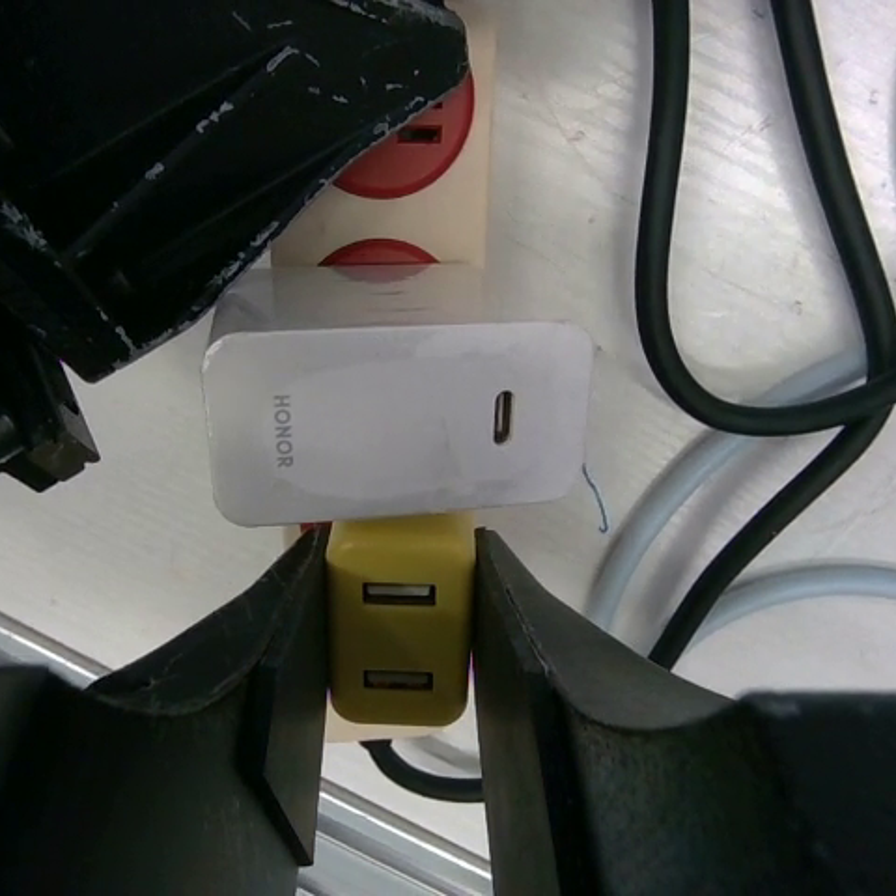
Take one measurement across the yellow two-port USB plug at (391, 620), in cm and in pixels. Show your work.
Real size ≈ 1.9 cm
Opposite edges: (329, 620), (471, 620)
Apparent size = 471 − 329 = 142 px
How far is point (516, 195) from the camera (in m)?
0.174
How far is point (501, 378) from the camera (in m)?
0.108
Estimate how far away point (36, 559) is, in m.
0.237
